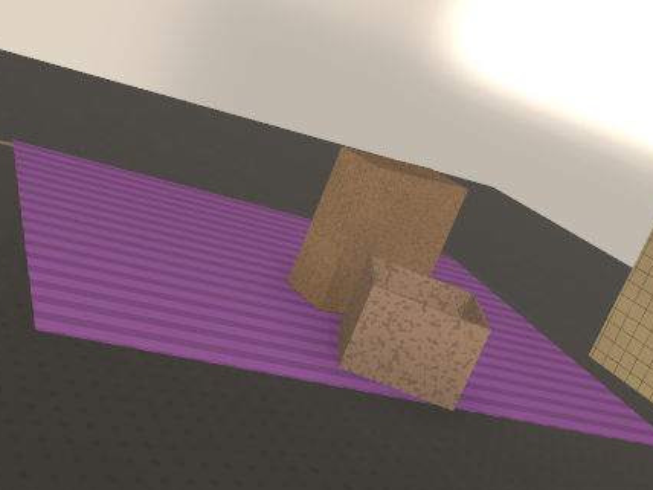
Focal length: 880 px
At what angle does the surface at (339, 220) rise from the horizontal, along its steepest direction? 90°
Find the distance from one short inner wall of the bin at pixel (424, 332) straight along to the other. 6.1 centimetres
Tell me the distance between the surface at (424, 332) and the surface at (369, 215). 9.1 centimetres
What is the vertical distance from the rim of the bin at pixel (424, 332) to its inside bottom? 4.7 centimetres
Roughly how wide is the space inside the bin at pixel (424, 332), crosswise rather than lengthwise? 5.4 centimetres
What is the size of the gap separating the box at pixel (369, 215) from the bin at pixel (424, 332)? 1.8 centimetres
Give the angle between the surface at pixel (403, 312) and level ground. 90°
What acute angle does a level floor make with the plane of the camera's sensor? 75°
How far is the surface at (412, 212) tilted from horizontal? 90°
